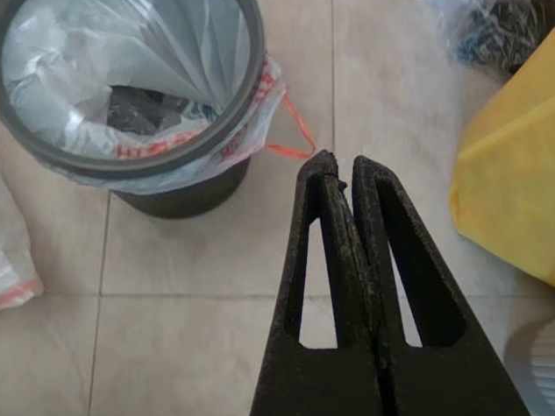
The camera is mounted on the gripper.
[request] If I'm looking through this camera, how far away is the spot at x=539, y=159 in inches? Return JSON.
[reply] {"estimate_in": 23.0}
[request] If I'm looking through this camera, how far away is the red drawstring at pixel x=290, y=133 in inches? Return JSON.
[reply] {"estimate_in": 31.4}
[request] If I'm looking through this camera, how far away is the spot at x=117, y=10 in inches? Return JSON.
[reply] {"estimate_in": 22.2}
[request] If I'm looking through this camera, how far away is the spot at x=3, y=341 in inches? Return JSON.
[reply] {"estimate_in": 29.0}
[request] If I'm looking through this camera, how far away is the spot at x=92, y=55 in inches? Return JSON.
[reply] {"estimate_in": 21.4}
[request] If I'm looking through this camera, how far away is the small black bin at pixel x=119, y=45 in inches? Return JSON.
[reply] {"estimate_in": 22.1}
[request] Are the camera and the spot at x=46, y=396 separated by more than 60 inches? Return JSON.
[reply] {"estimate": false}
